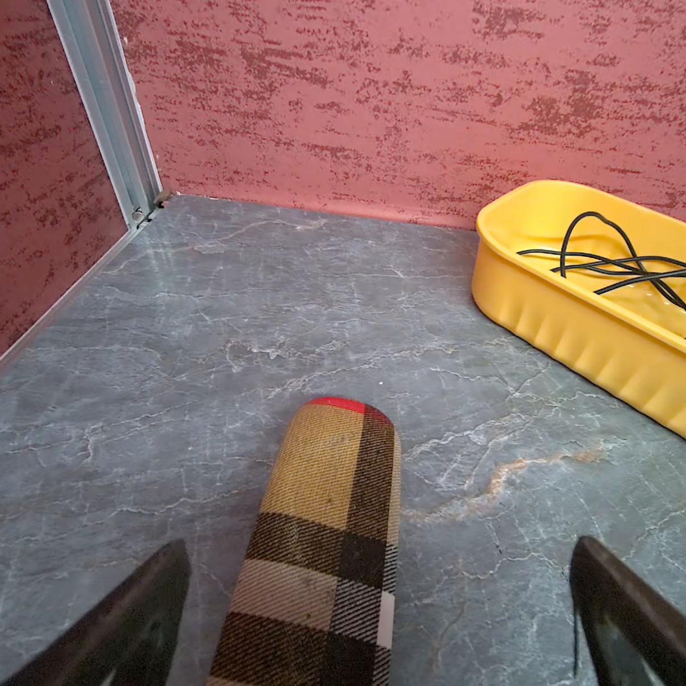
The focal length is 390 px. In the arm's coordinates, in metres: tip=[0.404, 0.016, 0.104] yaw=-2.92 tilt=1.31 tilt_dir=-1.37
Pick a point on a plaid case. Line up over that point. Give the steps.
Plaid case: at (332, 535)
Going straight down, the gripper lands at: (360, 637)
Gap right in the image: about -0.011 m
Gap up in the image: about 0.031 m
Image right, in the arm's axes = (cos(yaw), sin(yaw)) = (cos(-2.92), sin(-2.92)) = (-0.976, -0.220)
Image up, in the arm's axes = (-sin(yaw), cos(yaw)) = (0.220, -0.976)
Move = gap right * image right + gap up * image up = -0.011 * (-0.976, -0.220) + 0.031 * (0.220, -0.976) = (0.018, -0.028) m
Goal = tip + move = (0.404, 0.016) + (0.018, -0.028) = (0.422, -0.012) m
Distance to move = sqrt(0.018^2 + (-0.028)^2) = 0.033 m
Lined up before moving (within 0.02 m)? 0.033 >= 0.02, so no
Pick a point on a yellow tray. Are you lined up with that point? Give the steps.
Yellow tray: at (607, 361)
Going straight down, the gripper lands at: (360, 637)
Gap right in the image: about 0.152 m
Gap up in the image: about 0.135 m
Image right, in the arm's axes = (cos(yaw), sin(yaw)) = (cos(-2.92), sin(-2.92)) = (-0.976, -0.220)
Image up, in the arm's axes = (-sin(yaw), cos(yaw)) = (0.220, -0.976)
Move = gap right * image right + gap up * image up = 0.152 * (-0.976, -0.220) + 0.135 * (0.220, -0.976) = (-0.119, -0.165) m
Goal = tip + move = (0.404, 0.016) + (-0.119, -0.165) = (0.285, -0.149) m
Distance to move = sqrt((-0.119)^2 + (-0.165)^2) = 0.203 m
Lined up (within 0.02 m)? 0.203 >= 0.02, so no
